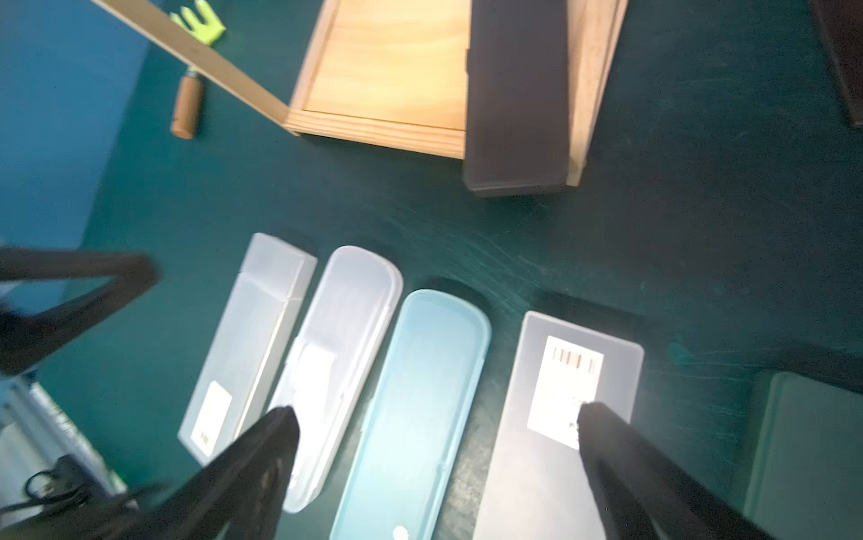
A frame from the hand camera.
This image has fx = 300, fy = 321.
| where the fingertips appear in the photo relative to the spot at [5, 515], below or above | Above |
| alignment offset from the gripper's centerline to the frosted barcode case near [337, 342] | Left by 9 centimeters, down by 10 centimeters |
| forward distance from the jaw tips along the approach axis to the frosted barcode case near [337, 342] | 15 centimeters |
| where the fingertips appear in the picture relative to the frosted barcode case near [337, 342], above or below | Below |
